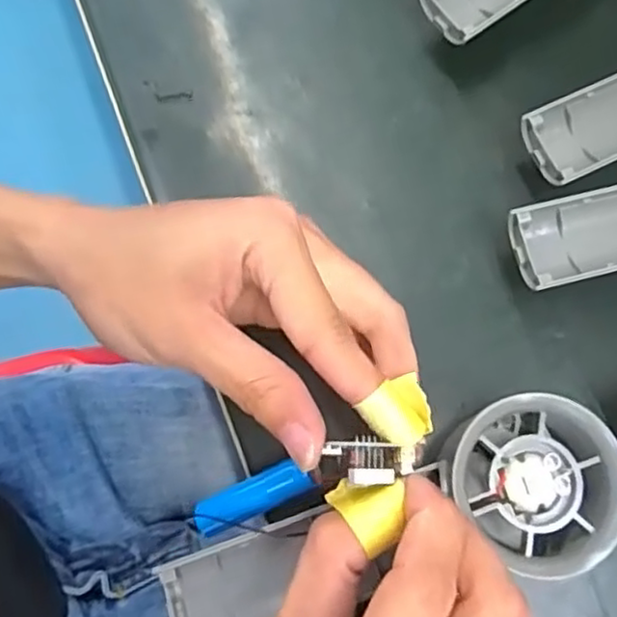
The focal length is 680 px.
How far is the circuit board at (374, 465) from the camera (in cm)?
21.3
